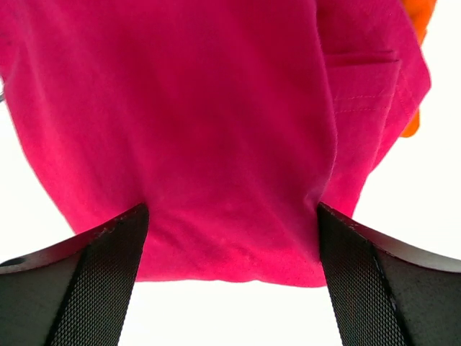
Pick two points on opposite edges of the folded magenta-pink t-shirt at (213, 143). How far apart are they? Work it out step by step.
Real size ≈ 20.5 cm
Edges: (21, 143), (393, 143)
Size in the image = 393 - 21 = 372 px
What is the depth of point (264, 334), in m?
0.33
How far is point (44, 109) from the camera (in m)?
0.13
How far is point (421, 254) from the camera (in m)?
0.08
